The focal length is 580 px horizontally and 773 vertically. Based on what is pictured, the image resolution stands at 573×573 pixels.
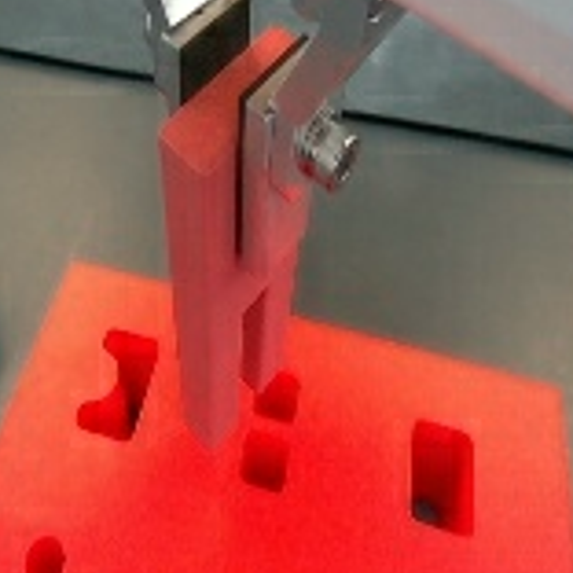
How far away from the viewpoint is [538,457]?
9.63 inches

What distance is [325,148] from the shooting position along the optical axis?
116 mm

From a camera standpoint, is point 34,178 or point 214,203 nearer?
point 214,203

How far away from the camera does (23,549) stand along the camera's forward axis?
0.659 feet

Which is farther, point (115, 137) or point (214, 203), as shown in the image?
point (115, 137)

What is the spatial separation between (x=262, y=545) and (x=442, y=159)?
0.893 feet

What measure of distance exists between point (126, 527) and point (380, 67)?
1.025 ft

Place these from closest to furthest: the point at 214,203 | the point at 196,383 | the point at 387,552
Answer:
1. the point at 214,203
2. the point at 196,383
3. the point at 387,552

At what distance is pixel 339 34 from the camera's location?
10.6 cm

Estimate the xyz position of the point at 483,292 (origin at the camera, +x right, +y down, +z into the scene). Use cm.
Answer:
(11.5, 0.3, 35.7)

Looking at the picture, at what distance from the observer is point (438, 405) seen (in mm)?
253

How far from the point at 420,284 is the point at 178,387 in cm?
17.1

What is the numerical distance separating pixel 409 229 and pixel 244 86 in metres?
0.263

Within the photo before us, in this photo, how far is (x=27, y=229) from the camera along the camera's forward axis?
0.353 metres

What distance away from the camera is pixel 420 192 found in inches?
15.66

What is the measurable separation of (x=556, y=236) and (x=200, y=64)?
1.039ft

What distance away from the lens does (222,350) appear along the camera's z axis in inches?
6.53

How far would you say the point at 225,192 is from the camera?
13.1 centimetres

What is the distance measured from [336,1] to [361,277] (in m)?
0.256

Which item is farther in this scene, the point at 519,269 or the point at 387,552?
the point at 519,269

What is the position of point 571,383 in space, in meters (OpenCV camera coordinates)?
(0.152, 0.040, 0.329)

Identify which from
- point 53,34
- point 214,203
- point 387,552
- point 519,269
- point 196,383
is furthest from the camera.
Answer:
point 53,34

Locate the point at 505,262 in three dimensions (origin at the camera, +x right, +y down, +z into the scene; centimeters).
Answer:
(13.2, -1.0, 37.1)
